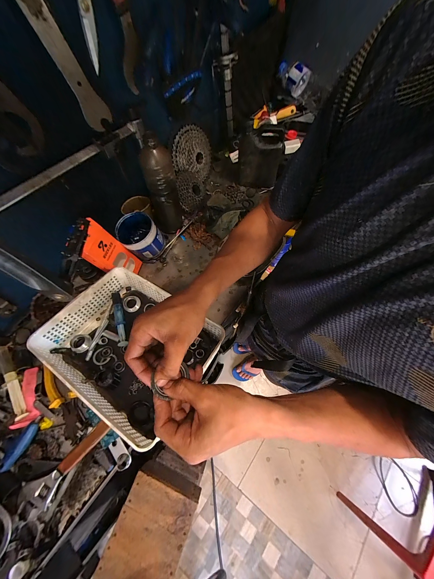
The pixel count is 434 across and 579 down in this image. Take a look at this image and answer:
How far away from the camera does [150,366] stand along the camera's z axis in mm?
263

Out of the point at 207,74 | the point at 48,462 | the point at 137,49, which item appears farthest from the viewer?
the point at 207,74

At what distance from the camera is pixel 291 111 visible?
2.483 ft

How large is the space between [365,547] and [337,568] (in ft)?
0.537

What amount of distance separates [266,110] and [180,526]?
60.16 inches

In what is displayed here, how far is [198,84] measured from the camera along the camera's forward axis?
0.508 meters

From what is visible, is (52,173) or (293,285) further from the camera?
(52,173)

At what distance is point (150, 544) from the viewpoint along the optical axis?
0.681m

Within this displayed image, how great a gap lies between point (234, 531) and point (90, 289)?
134.9 cm

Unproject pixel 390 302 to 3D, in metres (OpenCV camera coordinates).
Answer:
(0.156, 0.011, 0.177)

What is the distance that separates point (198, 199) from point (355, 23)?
72.4cm

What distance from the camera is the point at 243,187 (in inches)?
28.11

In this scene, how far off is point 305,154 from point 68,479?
703 mm

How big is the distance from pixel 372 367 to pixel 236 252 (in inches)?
9.06

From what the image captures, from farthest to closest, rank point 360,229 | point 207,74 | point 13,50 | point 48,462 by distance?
point 207,74 → point 48,462 → point 13,50 → point 360,229

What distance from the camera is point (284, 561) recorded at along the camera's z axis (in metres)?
0.934

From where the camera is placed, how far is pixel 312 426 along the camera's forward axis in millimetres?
240

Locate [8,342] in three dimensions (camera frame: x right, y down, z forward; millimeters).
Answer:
(-522, 134, 497)

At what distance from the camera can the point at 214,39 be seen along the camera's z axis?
0.492 meters

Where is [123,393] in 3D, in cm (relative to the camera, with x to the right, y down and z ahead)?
(-19.4, 21.5, 41.1)

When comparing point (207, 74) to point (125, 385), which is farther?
point (207, 74)

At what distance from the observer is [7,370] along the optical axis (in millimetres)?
469
